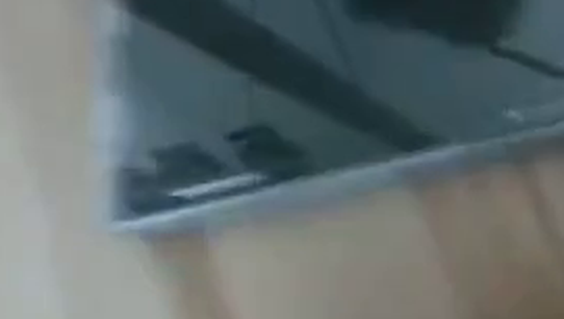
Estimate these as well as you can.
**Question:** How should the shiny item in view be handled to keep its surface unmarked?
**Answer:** Gently, by its edges

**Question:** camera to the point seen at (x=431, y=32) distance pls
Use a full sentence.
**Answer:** The photo places the point seen at (x=431, y=32) at a depth of 11.6cm.

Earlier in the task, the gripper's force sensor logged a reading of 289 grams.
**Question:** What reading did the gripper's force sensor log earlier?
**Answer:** The force sensor logged 289 grams.

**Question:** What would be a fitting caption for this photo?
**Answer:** A blurry close-up of a dark, glossy panel with a pale edge.

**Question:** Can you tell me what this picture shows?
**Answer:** A corner of a dark, shiny, light-rimmed object appears against a beige and brown background, with dark shapes visible on its surface.

